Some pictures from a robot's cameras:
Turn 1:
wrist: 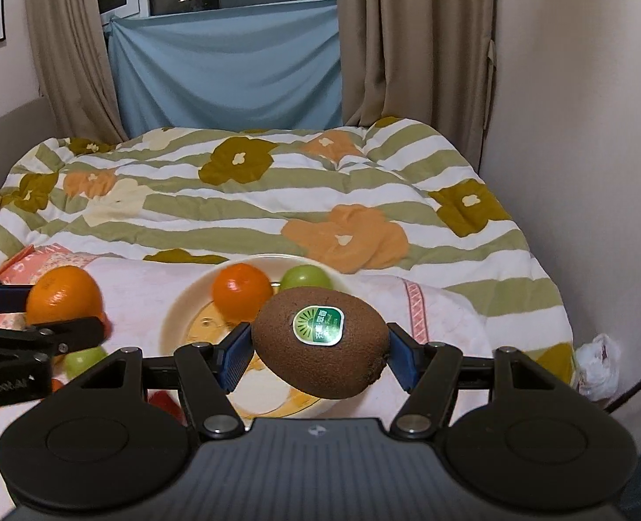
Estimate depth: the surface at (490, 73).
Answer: approximately 1019 mm
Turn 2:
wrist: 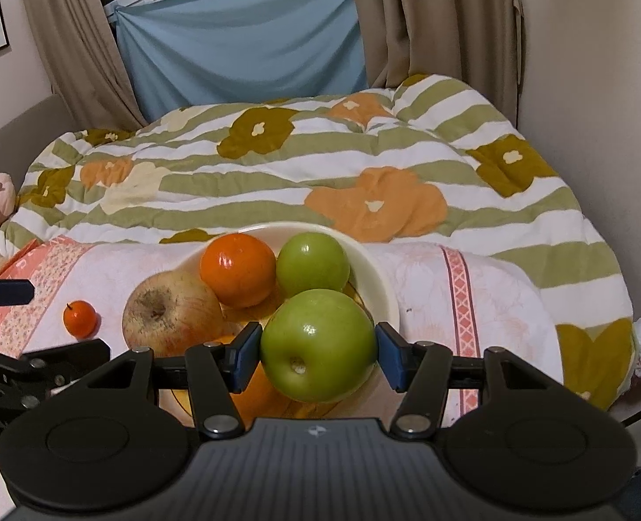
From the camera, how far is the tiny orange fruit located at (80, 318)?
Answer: approximately 255 mm
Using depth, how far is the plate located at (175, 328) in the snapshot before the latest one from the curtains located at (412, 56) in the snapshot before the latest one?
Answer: approximately 1172 mm
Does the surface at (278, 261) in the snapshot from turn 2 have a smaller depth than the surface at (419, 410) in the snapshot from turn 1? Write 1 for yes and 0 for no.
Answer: 0
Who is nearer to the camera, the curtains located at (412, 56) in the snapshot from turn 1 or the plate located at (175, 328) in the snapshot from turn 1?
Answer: the plate
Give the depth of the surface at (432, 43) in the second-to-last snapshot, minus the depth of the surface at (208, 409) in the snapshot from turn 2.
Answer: 919 mm
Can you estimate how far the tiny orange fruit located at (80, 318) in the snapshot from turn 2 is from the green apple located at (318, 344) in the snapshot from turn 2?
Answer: approximately 275 mm
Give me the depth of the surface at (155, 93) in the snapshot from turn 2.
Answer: approximately 1347 mm
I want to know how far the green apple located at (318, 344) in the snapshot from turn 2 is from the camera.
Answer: approximately 116 mm
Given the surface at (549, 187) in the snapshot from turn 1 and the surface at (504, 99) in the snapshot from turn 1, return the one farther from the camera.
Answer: the surface at (504, 99) in the snapshot from turn 1
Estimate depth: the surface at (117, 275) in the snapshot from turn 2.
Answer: approximately 323 mm
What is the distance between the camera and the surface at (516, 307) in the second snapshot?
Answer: approximately 218 mm
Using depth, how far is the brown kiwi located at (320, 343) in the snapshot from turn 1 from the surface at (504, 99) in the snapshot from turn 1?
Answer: approximately 1310 mm
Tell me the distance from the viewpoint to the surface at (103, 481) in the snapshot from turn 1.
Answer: approximately 35 mm
